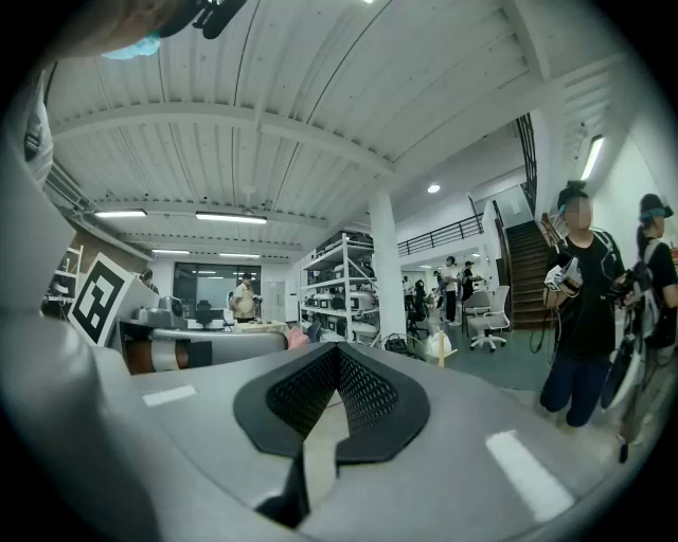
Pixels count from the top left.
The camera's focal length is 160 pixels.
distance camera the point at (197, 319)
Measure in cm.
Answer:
Roughly 440.0 centimeters from the viewpoint.
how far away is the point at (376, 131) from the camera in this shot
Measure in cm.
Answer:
140.2 centimeters from the camera.
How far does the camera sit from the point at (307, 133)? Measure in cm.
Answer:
Estimated at 125.1 centimeters.
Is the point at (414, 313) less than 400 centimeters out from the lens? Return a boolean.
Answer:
True
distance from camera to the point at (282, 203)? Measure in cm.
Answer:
Depth: 269.6 centimeters.
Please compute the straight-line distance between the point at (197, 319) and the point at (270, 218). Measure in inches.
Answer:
approx 192.6 inches
